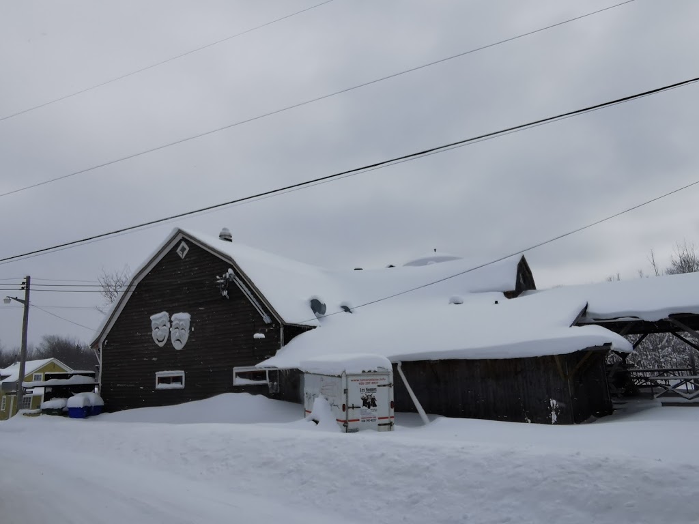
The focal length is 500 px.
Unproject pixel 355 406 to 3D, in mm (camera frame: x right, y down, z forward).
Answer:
(150, 3752, 13062)

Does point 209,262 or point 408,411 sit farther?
point 209,262

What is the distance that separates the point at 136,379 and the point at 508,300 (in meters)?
17.9

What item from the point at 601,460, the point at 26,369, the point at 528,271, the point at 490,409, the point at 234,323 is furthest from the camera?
the point at 26,369

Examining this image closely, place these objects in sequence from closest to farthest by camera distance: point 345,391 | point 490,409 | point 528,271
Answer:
1. point 345,391
2. point 490,409
3. point 528,271

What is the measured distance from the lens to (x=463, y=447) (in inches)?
327

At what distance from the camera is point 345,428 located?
1278 cm

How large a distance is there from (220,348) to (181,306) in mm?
3241

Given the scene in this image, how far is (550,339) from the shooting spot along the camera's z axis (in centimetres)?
1423

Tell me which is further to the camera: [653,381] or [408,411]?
[653,381]

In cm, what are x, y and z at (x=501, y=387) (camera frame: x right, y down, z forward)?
(466, 387, 1550)

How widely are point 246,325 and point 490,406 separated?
1112 centimetres

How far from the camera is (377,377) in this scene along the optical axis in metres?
13.7

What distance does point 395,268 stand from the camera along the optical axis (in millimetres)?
31125

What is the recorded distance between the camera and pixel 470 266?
1093 inches

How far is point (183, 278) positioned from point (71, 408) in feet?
27.2

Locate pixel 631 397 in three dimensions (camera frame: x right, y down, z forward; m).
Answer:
(12.50, 6.02, 22.42)

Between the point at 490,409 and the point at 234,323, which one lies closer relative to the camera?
the point at 490,409

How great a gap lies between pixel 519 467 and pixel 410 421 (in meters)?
9.23

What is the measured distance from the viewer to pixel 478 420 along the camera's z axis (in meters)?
14.5

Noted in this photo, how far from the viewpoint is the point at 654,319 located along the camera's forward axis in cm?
1681

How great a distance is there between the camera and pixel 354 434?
9883 mm

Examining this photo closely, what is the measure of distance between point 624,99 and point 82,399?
991 inches
